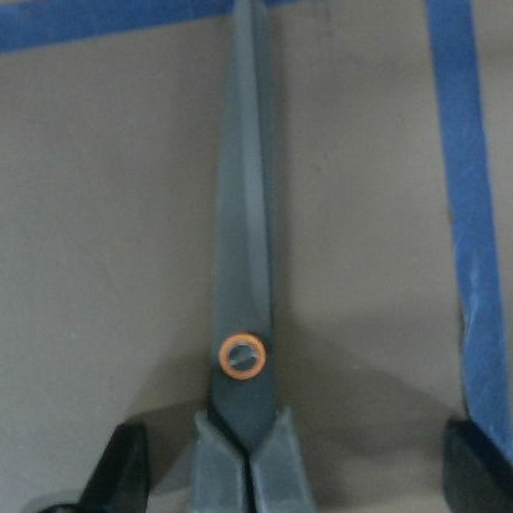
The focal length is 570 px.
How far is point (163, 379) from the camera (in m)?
0.144
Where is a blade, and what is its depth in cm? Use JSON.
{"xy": [242, 404], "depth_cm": 13.9}
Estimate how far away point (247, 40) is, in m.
0.130
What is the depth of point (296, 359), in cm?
14.4
